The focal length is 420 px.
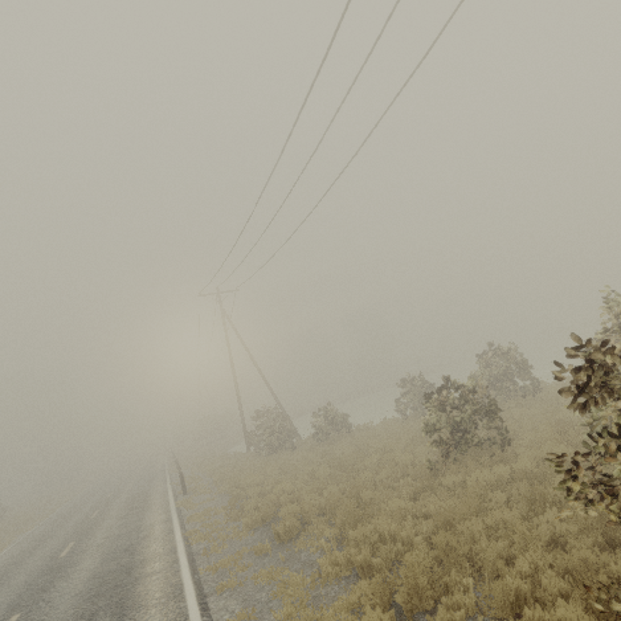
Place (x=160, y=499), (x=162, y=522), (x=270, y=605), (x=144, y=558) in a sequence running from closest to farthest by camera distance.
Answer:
(x=270, y=605), (x=144, y=558), (x=162, y=522), (x=160, y=499)

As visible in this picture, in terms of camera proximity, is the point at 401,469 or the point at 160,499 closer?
the point at 401,469

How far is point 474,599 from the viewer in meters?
5.59

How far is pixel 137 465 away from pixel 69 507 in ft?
77.0

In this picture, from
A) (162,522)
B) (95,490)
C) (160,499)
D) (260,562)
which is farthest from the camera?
(95,490)

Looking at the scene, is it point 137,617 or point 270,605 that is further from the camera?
point 137,617

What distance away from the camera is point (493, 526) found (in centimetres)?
709

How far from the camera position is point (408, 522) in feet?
27.8

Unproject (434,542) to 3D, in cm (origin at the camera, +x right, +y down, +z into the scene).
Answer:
(197, 366, 642)

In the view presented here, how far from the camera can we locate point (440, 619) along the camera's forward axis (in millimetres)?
5120

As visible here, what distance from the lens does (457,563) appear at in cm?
652

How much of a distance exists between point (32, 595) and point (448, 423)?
38.9 feet

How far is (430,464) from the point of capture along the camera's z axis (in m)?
11.5

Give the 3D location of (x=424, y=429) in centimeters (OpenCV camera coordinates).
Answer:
(322, 340, 1153)

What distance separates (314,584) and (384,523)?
177 cm

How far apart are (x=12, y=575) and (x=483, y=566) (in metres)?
15.9

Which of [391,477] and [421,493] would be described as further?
[391,477]

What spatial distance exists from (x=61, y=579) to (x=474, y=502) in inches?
458

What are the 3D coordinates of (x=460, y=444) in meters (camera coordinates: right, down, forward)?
(4.30, 3.89, 11.69)

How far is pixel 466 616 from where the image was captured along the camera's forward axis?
532 centimetres
